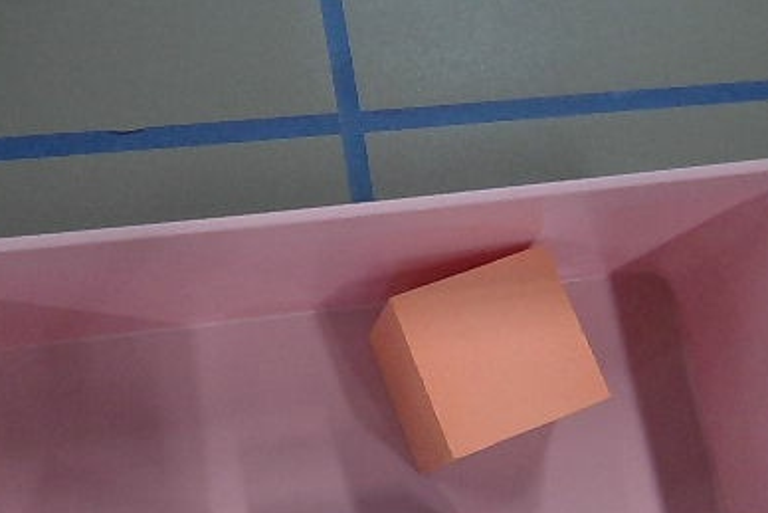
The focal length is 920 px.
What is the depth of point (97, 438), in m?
0.358
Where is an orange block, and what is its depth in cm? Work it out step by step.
Position in the image: (485, 357)
Endpoints: (451, 277), (515, 435)
Size in pixels = √((515 − 451)² + (435 − 277)²) = 170 px
Actual size ≈ 6.1 cm
Depth = focal length × actual size ÷ size in pixels = 920 × 6.1 ÷ 170 = 33.0 cm
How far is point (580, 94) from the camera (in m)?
0.425
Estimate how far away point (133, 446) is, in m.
0.359
